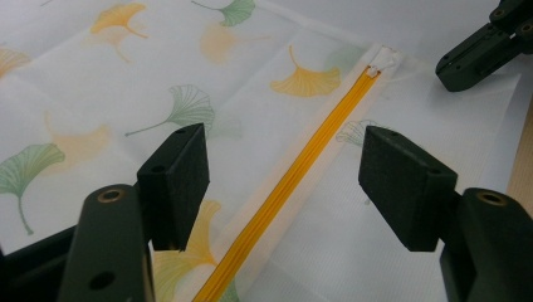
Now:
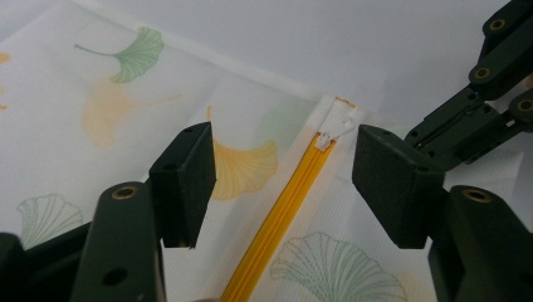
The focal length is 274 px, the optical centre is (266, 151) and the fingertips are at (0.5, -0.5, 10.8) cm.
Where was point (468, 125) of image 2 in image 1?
[486, 45]
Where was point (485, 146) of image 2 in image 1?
[497, 61]
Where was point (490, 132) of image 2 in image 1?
[501, 50]
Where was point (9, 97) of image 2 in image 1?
[149, 30]
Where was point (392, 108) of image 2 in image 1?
[425, 55]
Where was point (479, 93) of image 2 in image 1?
[496, 26]
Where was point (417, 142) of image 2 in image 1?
[448, 62]
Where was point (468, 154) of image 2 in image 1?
[483, 66]
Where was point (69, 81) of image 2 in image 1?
[190, 23]
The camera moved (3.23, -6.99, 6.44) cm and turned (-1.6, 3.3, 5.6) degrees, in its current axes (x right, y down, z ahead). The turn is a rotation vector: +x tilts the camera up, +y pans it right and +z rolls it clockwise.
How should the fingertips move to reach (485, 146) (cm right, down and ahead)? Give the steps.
In image 1: (497, 61)
Lens distortion: small
Without the rotation = (497, 61) rotated by (1.6, -3.3, -5.6) degrees = (464, 36)
Disparity in y = 36 − 146 = -110 px
Pixels from centre = 36 − 151 = -115 px
Depth = (focal length × move down − pixels from centre × move ahead) ÷ disparity = (274 × (-6.99) − (-115) × 6.44) ÷ (-110) = (-1915.26 − (-740.6)) ÷ (-110) = -1174.66 ÷ (-110) = 10.7 cm
Right of the camera = (x − centre x) × depth ÷ focal length = (485 − 266) × 10.7 ÷ 274 = 8.6 cm
Down from the camera = (y − centre y) × depth ÷ focal length = (146 − 151) × 10.7 ÷ 274 = -0.2 cm
Offset = (right, down, depth) − fingertips = (8.6, -0.2, 10.7) − (0.5, -0.5, 10.8) = (8.1, 0.3, -0.1) cm
Would closing now pinch that exact spot? no
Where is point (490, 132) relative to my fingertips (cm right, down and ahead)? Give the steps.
In image 1: (501, 50)
Lens distortion: small
Without the rotation = (501, 50) rotated by (1.6, -3.3, -5.6) degrees = (467, 25)
Disparity in y = 25 − 132 = -107 px
Pixels from centre = 25 − 151 = -126 px
Depth = (focal length × move down − pixels from centre × move ahead) ÷ disparity = (274 × (-6.99) − (-126) × 6.44) ÷ (-107) = (-1915.26 − (-811.44)) ÷ (-107) = -1103.82 ÷ (-107) = 10.3 cm
Right of the camera = (x − centre x) × depth ÷ focal length = (490 − 266) × 10.3 ÷ 274 = 8.4 cm
Down from the camera = (y − centre y) × depth ÷ focal length = (132 − 151) × 10.3 ÷ 274 = -0.7 cm
Offset = (right, down, depth) − fingertips = (8.4, -0.7, 10.3) − (0.5, -0.5, 10.8) = (7.9, -0.2, -0.5) cm
Would closing now pinch that exact spot? no
